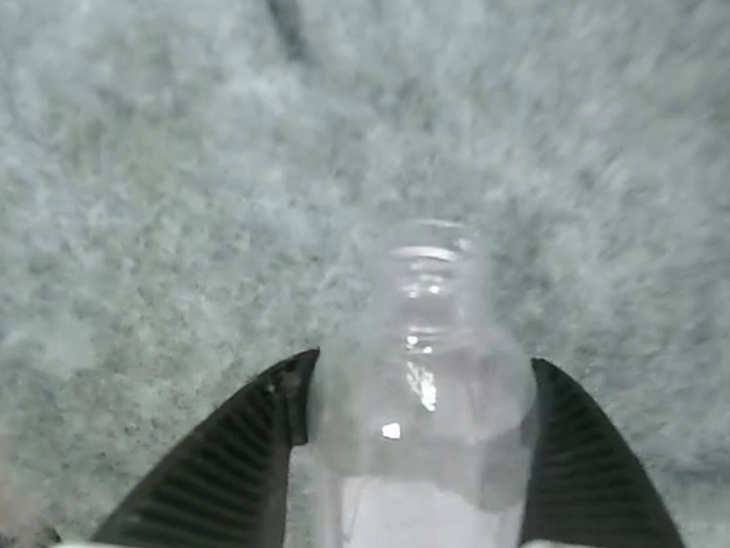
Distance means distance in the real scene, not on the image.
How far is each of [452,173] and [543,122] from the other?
0.062 feet

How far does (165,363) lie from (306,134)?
0.201 feet

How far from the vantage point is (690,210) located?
0.113m

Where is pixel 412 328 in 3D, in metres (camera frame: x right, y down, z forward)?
(0.010, 0.011, 0.118)

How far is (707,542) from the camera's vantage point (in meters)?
0.150

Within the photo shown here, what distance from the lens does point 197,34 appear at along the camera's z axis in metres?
0.105

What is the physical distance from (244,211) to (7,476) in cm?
9.6

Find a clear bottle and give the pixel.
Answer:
(422, 409)

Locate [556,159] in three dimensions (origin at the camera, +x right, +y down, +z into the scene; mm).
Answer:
(36, -22, 110)

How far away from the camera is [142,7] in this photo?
4.07 inches

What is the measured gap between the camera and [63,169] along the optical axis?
0.117 meters

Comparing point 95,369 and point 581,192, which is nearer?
point 581,192

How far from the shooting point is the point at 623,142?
109 millimetres

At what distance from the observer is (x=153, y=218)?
12.0 cm

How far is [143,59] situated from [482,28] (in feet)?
0.196

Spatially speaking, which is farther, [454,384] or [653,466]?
[653,466]

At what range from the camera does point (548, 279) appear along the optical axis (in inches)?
4.75
